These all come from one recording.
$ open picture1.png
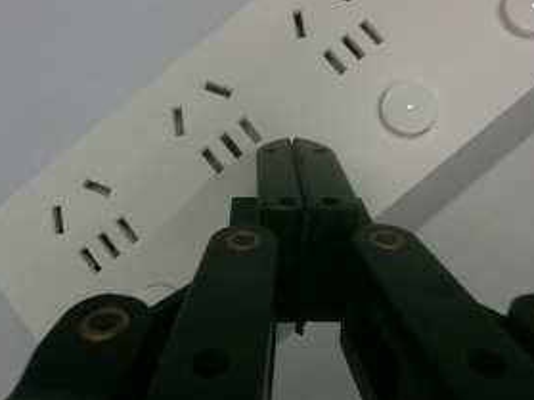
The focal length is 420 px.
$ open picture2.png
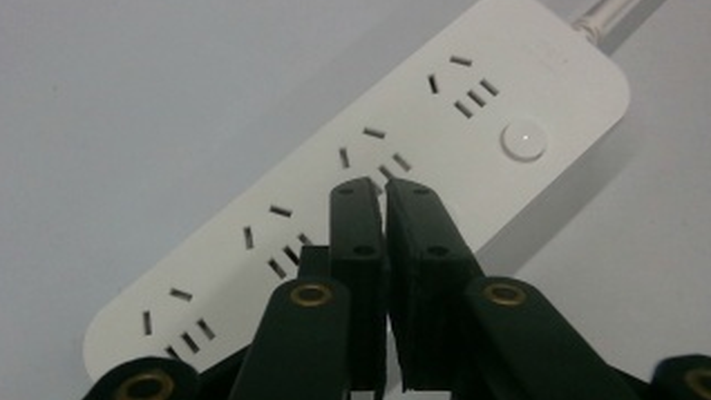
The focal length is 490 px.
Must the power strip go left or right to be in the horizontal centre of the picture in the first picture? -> Right.
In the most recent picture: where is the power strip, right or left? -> Right.
